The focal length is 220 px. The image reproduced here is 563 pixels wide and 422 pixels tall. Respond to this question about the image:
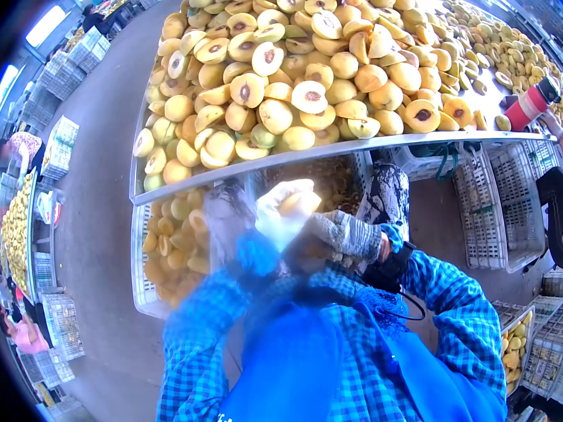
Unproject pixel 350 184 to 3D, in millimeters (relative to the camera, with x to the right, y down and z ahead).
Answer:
(245, -96, 745)

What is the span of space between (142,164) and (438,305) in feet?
2.528

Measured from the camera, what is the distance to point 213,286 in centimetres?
31.0

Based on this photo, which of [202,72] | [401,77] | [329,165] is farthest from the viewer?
[329,165]

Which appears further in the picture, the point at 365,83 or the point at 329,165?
the point at 329,165

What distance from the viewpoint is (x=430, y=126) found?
36.1 cm

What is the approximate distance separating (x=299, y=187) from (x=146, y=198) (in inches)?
14.91

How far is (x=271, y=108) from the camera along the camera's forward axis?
376 millimetres

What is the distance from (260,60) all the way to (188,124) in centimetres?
22.5

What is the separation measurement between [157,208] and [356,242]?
2.665 feet

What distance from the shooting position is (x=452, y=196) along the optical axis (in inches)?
30.43

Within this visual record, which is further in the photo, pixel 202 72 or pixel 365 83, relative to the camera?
pixel 202 72

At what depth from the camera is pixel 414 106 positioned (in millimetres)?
365

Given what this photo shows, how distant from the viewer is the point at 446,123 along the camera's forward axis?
0.373 m

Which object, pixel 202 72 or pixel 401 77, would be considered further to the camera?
pixel 202 72

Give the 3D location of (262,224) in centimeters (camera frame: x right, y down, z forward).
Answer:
(-2.8, 2.0, 32.0)

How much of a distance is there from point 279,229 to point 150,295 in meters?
0.787

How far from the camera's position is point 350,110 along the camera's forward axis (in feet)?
1.251

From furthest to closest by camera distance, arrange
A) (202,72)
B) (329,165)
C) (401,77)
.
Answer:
(329,165)
(202,72)
(401,77)

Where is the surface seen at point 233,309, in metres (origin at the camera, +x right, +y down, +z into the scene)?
(-0.076, 0.149, 0.300)

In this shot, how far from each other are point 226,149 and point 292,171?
0.447 meters

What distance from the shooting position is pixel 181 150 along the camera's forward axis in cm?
43.8

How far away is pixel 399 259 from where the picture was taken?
0.291 metres
